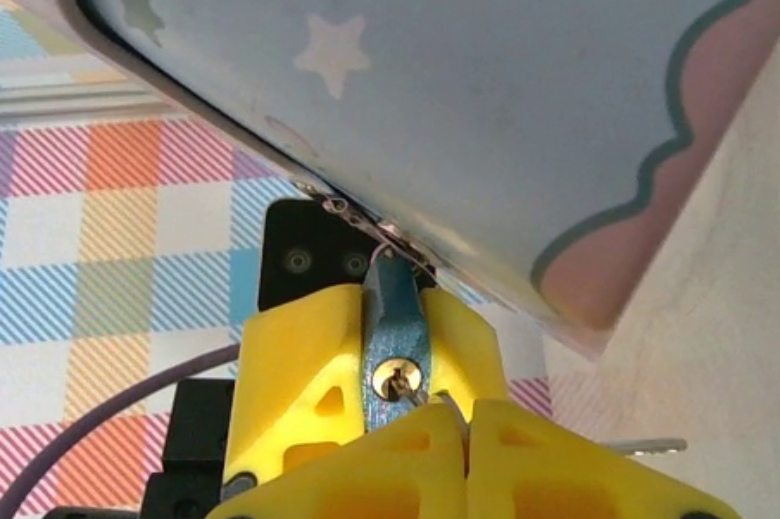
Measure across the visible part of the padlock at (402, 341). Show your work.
True span ≈ 1.0 cm
Edge pixels: (367, 340), (430, 343)
Span in the image = √((430 - 367)² + (343 - 340)²) = 63 px
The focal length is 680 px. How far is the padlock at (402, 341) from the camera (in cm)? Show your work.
Depth = focal length · true span / span in the image = 680 · 1.0 / 63 = 10.8 cm
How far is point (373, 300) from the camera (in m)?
0.12
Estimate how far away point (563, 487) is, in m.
0.07
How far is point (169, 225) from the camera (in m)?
0.80
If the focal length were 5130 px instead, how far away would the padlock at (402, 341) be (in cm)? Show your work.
Depth = focal length · true span / span in the image = 5130 · 1.0 / 63 = 81.4 cm
